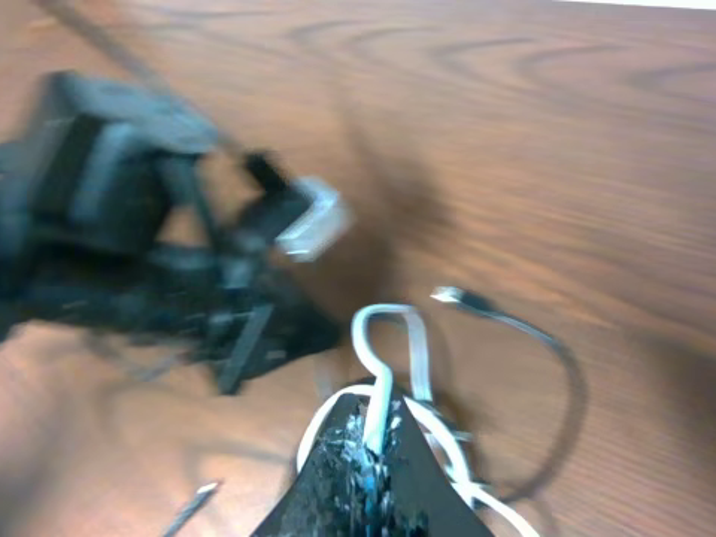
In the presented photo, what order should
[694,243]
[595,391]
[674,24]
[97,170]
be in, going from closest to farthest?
[97,170]
[595,391]
[694,243]
[674,24]

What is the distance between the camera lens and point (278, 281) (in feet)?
0.981

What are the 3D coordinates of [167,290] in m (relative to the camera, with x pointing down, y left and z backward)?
(0.011, 0.098, -0.249)

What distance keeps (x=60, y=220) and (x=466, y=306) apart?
288 mm

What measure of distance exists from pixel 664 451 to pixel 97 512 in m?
0.423

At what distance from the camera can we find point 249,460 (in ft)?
1.236

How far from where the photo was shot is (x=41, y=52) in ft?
2.623

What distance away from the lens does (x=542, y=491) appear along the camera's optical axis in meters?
0.315

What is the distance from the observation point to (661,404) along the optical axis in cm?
32.0

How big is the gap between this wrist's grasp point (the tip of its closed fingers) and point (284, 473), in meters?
0.301

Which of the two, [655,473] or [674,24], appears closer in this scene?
[655,473]

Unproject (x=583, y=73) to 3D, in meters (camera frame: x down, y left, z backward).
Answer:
(-0.189, -0.220, -0.467)

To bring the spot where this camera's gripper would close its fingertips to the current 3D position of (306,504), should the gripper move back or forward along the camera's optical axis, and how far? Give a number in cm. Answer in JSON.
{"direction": "back", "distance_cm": 3.5}

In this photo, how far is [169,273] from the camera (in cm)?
25.0

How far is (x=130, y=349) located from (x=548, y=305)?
376 millimetres

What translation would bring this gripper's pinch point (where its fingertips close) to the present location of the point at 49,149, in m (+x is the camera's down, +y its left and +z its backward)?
(-0.081, 0.120, -0.092)

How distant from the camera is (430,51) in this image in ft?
1.773

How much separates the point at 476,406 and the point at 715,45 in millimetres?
399

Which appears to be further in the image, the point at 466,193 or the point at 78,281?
the point at 466,193

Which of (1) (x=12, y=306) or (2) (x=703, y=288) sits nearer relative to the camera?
(1) (x=12, y=306)

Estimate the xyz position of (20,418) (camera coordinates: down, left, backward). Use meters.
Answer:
(0.142, 0.321, -0.455)

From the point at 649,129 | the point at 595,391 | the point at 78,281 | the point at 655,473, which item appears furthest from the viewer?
the point at 649,129

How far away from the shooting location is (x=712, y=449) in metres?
0.301

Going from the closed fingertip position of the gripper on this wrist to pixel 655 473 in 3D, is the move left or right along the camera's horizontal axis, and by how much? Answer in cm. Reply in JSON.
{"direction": "right", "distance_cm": 18.8}

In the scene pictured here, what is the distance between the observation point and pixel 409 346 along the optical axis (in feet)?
1.267

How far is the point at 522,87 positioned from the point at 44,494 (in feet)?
1.889

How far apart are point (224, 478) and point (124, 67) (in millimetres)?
614
